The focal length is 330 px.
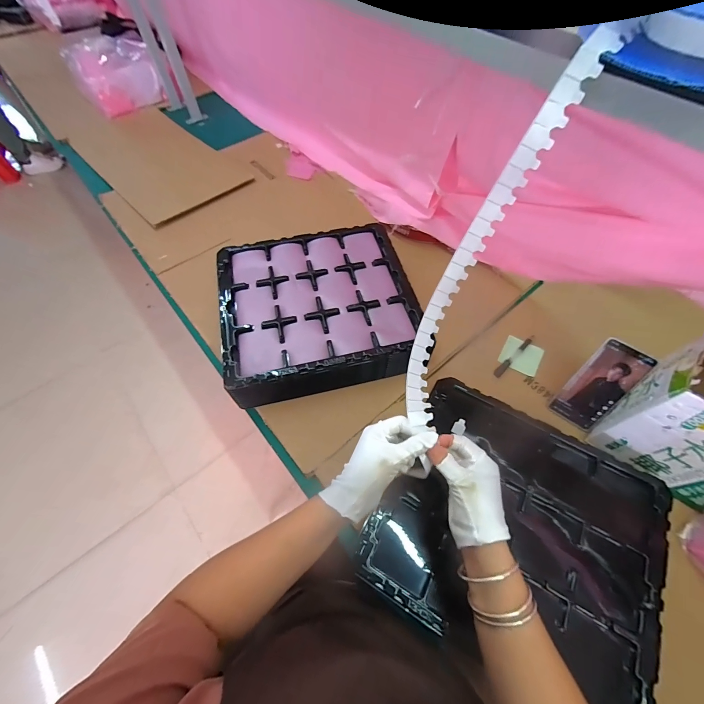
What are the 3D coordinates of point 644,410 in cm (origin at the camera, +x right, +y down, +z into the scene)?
(41.9, 8.4, 46.7)

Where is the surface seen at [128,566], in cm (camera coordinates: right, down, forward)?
(-83.4, 79.9, 121.8)

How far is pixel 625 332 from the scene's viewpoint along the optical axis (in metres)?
0.614

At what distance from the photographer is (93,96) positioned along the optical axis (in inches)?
42.85

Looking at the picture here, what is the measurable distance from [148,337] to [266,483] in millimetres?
947

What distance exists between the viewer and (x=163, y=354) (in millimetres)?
1671

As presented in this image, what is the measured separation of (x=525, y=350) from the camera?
68.1 cm

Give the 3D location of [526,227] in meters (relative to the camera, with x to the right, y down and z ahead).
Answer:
(0.384, -0.274, 0.716)

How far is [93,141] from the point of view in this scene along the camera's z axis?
1.063 meters

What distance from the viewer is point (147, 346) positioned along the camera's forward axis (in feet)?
5.293

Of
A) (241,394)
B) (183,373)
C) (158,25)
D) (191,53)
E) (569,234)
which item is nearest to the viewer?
(241,394)

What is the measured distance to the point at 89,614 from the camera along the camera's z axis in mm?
1156

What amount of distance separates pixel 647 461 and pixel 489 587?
386mm

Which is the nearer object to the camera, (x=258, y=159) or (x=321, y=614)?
(x=321, y=614)

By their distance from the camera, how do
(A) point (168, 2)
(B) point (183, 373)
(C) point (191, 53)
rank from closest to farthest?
(A) point (168, 2), (C) point (191, 53), (B) point (183, 373)

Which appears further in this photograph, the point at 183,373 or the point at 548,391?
the point at 183,373

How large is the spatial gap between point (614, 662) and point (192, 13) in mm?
1870

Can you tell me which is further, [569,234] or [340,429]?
[569,234]

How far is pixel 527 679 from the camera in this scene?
0.981 feet

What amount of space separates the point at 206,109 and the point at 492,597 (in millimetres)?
1493

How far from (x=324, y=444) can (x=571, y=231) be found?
659mm

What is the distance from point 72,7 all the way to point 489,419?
2.325m

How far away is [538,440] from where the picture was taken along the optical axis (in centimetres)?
52.1
